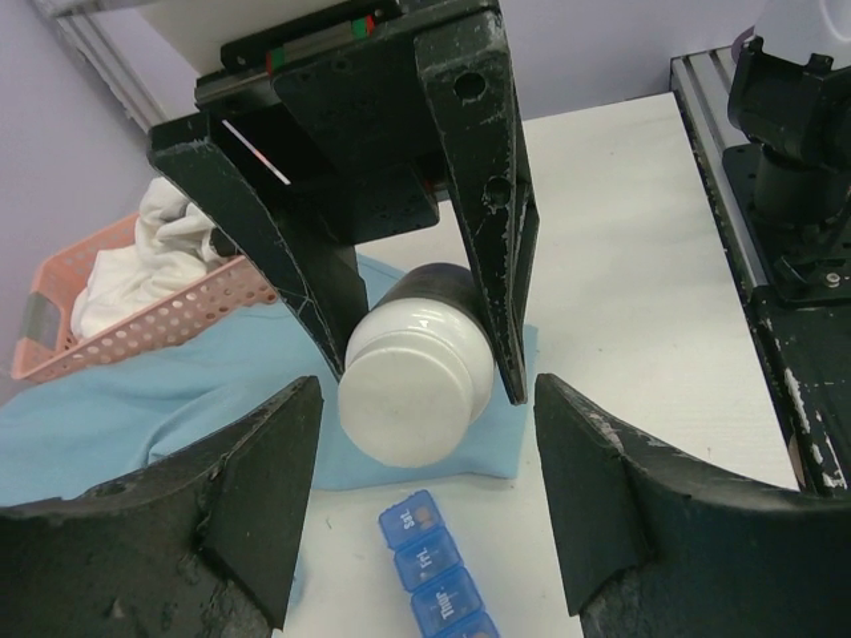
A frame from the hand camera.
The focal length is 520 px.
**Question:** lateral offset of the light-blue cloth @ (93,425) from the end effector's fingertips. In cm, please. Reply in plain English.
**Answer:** Taken left-right from the claw, the light-blue cloth @ (93,425) is located 30.5 cm left.

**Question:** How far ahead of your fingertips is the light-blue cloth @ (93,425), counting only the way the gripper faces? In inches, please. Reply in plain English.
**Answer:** The fingertips would draw level with the light-blue cloth @ (93,425) after a forward move of 5.7 in.

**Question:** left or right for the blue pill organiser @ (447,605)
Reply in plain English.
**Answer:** In the photo, the blue pill organiser @ (447,605) is found to the right of the gripper.

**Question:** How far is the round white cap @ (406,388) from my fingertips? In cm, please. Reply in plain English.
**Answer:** The straight-line distance between the gripper tips and the round white cap @ (406,388) is 0.7 cm.

